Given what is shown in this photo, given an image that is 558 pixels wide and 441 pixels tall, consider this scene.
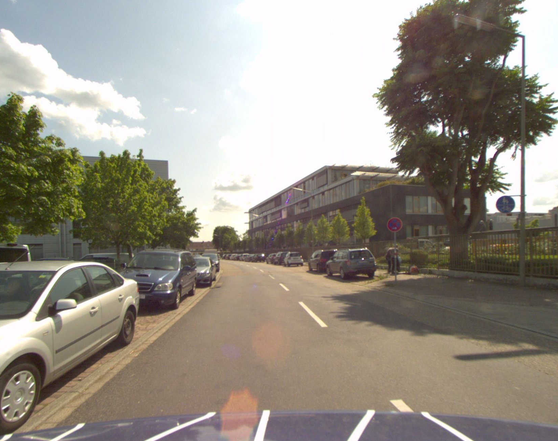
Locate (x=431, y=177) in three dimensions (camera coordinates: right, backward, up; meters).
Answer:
(7.15, -15.23, 1.97)

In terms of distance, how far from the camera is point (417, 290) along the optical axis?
12148 mm

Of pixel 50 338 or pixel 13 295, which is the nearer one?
pixel 50 338

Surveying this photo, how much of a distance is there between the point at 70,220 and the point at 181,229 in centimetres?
2105

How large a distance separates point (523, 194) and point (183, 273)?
11.4 m

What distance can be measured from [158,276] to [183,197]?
26.2 metres

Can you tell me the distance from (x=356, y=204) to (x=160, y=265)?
39262 mm

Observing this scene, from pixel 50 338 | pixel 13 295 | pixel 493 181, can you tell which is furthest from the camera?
pixel 493 181

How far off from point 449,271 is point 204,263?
12337mm

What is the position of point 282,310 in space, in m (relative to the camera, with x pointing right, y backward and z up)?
(0.08, -8.63, -2.57)

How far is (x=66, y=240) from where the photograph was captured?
40.1 metres

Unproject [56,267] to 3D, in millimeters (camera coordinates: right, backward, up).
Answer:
(-8084, -10761, -1702)

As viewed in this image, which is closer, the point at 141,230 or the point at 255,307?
the point at 255,307

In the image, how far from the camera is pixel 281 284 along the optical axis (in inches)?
616

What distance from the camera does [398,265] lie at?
1733 cm

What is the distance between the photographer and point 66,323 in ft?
10.5

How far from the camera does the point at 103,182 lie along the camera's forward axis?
19.3 m

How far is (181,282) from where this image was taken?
915 cm

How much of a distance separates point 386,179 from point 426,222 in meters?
11.1

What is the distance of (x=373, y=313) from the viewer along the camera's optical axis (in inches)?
319

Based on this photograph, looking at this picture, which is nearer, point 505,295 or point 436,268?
point 505,295

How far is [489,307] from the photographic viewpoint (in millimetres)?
8566

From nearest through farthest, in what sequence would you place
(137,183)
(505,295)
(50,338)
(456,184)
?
1. (50,338)
2. (505,295)
3. (456,184)
4. (137,183)
